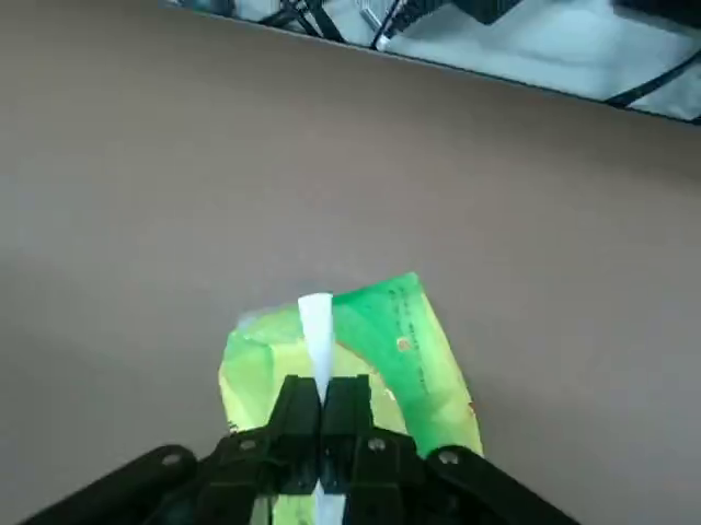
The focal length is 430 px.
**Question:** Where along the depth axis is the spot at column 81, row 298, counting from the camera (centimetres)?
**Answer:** 26.1 cm

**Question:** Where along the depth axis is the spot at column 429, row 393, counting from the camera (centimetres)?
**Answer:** 19.5 cm

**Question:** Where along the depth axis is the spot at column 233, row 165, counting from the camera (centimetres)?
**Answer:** 27.5 cm

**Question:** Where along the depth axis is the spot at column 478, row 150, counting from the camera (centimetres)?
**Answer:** 27.1 cm

